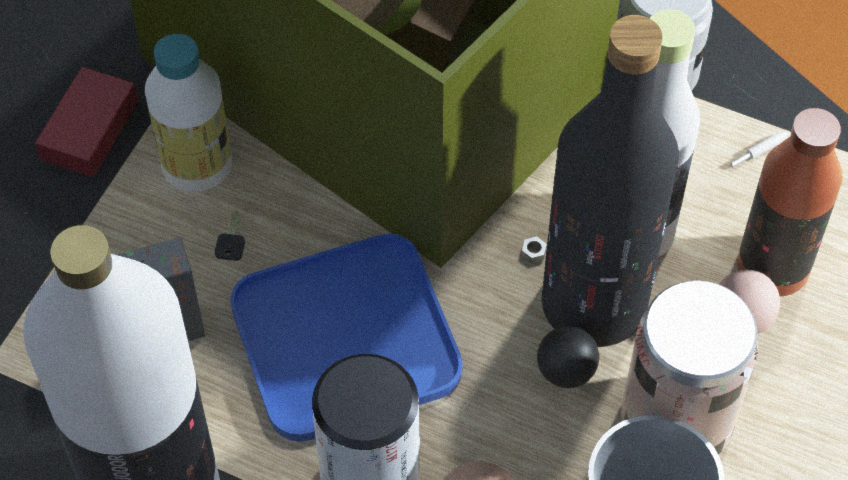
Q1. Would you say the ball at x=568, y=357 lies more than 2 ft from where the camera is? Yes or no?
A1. yes

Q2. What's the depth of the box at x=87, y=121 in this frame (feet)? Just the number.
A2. 4.4

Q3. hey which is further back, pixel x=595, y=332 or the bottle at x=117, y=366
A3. pixel x=595, y=332

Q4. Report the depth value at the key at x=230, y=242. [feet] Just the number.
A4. 4.3

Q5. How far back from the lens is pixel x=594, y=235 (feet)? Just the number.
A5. 3.7

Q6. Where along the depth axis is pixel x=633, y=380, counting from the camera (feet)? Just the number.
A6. 3.8

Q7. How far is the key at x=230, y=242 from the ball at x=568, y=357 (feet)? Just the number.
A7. 0.9

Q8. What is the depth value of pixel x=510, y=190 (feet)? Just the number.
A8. 4.3

